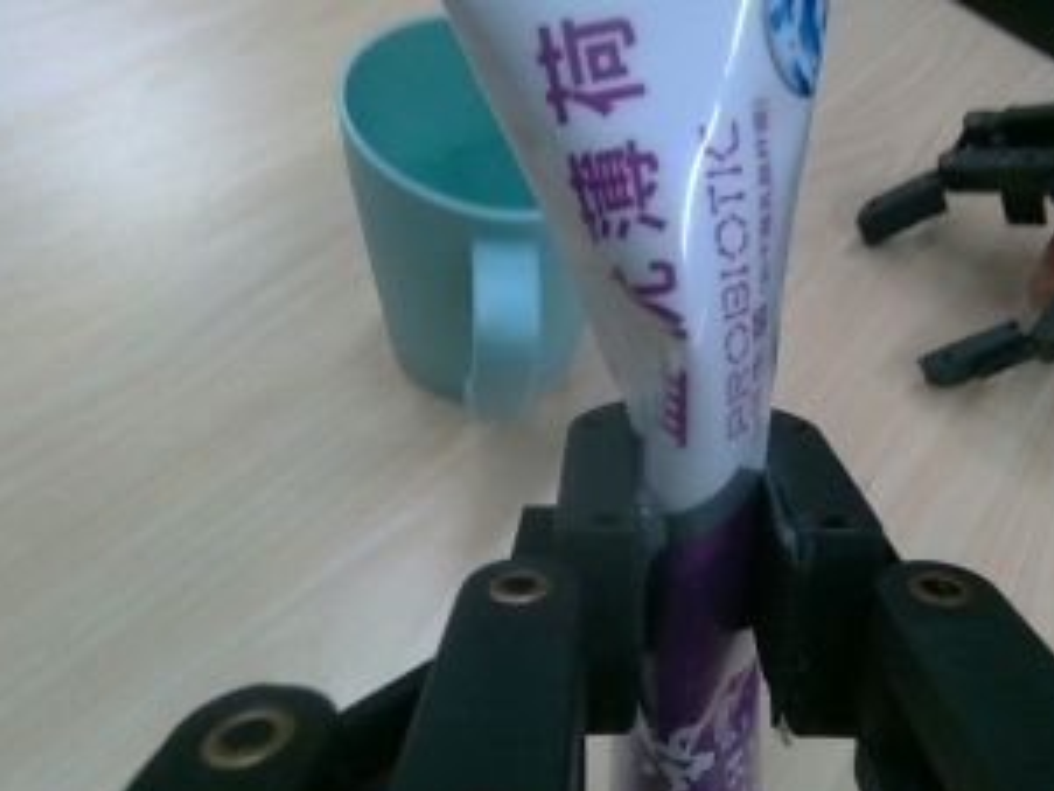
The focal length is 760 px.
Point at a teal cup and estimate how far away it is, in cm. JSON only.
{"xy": [484, 323], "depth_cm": 18.6}
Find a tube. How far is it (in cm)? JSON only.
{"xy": [649, 96], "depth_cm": 6.6}
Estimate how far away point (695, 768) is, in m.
0.098
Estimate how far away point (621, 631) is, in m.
0.078
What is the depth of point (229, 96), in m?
0.332
